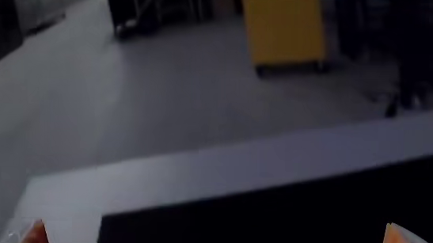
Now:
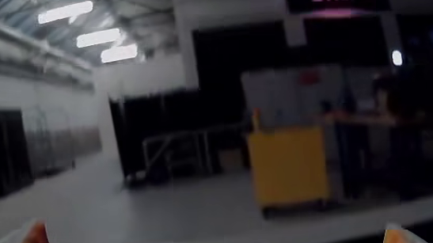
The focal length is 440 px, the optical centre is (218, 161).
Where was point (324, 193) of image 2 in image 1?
[320, 54]
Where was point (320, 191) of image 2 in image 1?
[316, 52]
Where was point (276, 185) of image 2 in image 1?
[272, 46]
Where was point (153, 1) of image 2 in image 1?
out of view
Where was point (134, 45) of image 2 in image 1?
out of view
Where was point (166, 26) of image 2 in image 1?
out of view
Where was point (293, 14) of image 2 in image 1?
out of view
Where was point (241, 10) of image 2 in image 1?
out of view
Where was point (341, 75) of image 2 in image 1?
out of view
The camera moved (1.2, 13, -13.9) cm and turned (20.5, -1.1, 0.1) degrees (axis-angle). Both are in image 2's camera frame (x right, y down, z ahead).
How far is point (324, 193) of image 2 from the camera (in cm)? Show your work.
Same point in image 1: (320, 54)
Lens distortion: too large to triangulate
Depth ≈ 385.8 cm
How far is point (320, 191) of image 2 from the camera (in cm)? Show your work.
Same point in image 1: (316, 52)
Lens distortion: too large to triangulate
Depth ≈ 386.3 cm
